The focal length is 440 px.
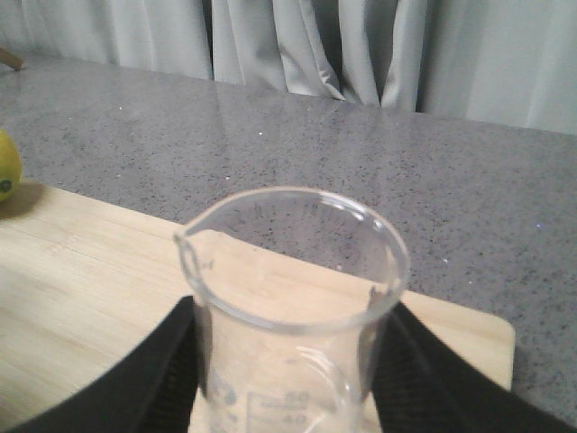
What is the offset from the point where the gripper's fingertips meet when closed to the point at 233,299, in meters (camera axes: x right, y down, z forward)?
(-0.016, -0.007, 0.001)

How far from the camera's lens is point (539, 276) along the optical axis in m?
0.257

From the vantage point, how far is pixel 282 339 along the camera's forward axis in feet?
0.282

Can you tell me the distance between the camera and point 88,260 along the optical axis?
24.6cm

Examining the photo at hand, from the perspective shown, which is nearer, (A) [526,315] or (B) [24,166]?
(A) [526,315]

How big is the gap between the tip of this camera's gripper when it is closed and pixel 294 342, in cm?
3.1

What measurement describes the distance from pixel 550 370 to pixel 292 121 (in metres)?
0.344

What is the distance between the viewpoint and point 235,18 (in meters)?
0.542

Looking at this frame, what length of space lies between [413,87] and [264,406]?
17.90 inches

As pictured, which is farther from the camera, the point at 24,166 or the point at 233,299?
the point at 24,166

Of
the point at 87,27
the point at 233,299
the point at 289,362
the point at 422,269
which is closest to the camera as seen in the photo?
the point at 289,362

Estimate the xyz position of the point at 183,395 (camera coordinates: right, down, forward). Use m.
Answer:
(-0.022, 0.039, 0.091)

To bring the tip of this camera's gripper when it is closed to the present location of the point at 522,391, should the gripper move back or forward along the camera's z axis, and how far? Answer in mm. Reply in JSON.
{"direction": "forward", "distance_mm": 75}

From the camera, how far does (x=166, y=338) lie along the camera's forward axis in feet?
0.292

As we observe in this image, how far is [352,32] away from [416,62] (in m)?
0.075

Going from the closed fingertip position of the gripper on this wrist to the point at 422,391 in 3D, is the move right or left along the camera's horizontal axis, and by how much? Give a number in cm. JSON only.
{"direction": "right", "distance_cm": 2.2}

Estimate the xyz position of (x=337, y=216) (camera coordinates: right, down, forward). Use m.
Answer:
(0.012, 0.003, 0.116)

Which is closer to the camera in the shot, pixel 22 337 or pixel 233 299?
pixel 233 299

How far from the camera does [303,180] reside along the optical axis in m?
0.363

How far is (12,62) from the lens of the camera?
2.182ft

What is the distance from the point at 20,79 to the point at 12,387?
588 millimetres

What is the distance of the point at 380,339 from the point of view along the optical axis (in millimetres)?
103

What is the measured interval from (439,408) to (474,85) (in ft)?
1.567

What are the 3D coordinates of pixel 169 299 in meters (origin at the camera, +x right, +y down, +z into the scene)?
(-0.060, 0.046, 0.218)

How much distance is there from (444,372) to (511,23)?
17.99 inches

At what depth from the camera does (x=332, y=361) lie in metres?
0.093

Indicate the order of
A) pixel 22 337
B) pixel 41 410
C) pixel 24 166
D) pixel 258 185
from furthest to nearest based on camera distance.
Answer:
pixel 24 166 > pixel 258 185 > pixel 22 337 > pixel 41 410
